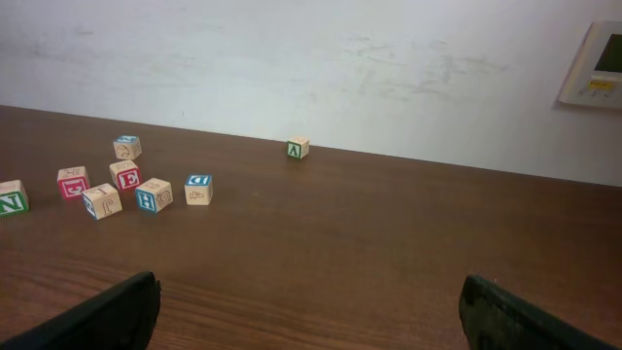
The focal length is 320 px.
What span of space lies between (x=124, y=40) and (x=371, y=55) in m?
0.47

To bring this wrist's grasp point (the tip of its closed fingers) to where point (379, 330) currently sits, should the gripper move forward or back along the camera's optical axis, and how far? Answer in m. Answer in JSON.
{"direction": "forward", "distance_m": 0.188}

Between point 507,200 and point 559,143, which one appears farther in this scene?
point 559,143

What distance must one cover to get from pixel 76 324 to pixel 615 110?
74.0cm

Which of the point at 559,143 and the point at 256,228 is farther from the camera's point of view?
the point at 559,143

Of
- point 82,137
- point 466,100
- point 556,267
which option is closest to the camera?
point 556,267

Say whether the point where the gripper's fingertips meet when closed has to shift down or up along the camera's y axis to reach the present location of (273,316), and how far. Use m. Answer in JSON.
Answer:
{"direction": "down", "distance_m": 0.095}

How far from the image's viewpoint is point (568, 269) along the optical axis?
375 mm

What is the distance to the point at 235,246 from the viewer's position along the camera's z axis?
36.4 cm

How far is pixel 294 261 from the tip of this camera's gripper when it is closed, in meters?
0.26

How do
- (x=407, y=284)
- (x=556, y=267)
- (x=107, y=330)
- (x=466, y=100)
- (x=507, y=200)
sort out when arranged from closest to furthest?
1. (x=107, y=330)
2. (x=407, y=284)
3. (x=556, y=267)
4. (x=507, y=200)
5. (x=466, y=100)

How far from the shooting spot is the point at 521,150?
1.904 feet

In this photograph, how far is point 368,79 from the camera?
1.852 feet

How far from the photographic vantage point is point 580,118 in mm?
539

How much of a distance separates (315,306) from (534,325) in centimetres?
25.6

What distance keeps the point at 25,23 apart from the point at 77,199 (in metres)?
0.46

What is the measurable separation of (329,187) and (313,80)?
0.689 feet

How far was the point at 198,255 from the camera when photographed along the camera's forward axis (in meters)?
0.35

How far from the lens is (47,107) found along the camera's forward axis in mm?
699

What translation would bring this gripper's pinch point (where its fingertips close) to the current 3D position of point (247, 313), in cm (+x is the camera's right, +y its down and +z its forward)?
(-5.5, 9.3, 19.2)

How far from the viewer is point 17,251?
13.01 inches

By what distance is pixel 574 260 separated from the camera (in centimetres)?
39.1

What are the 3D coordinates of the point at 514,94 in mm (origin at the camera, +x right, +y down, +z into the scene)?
(355, -136, 537)

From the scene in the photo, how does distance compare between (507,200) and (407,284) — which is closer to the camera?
(407,284)

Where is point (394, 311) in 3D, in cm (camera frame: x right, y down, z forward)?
(8.3, 13.2, 30.2)

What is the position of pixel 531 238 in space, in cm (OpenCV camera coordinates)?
(30.3, 8.8, 42.5)

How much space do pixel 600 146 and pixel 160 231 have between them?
2.388 feet
